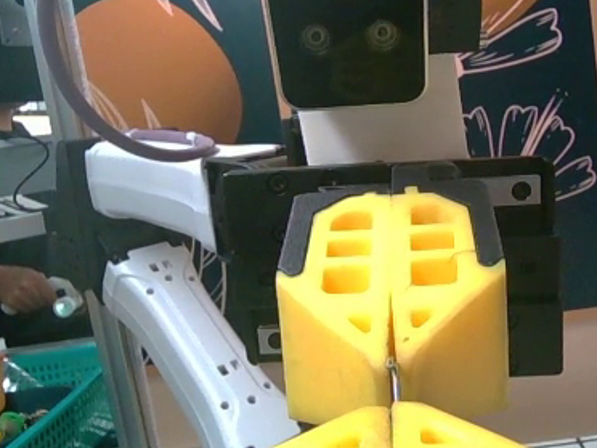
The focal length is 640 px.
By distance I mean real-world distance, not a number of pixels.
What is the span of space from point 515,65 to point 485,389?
0.605 m

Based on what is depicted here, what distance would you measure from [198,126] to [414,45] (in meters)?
0.577

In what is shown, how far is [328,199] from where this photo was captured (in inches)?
6.74

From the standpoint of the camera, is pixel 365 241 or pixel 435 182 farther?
pixel 435 182

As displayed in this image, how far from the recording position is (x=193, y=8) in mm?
707

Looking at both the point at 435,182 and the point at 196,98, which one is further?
the point at 196,98

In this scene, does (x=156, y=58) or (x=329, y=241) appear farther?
(x=156, y=58)

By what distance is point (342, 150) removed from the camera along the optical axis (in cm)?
25.0

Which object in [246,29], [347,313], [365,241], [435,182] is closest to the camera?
[347,313]

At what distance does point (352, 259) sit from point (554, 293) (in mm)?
78

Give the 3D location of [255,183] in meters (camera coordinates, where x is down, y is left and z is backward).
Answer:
(-0.012, 0.012, -0.188)

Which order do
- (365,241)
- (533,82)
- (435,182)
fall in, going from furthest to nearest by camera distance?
(533,82)
(435,182)
(365,241)

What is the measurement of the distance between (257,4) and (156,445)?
0.520 m

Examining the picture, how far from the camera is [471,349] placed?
0.398 feet

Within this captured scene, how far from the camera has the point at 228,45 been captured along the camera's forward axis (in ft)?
2.319

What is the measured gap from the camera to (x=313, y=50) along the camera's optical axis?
177 mm

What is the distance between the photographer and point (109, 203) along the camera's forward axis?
1.549 feet

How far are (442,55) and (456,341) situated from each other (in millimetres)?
109

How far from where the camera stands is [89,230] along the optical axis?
0.495 meters

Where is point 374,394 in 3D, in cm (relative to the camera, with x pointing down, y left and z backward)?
(3.0, -1.4, -11.2)

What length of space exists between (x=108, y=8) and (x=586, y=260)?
604mm

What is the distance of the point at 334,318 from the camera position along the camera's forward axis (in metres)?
0.124

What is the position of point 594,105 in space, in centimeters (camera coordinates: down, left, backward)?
(-12.9, -32.1, -65.2)
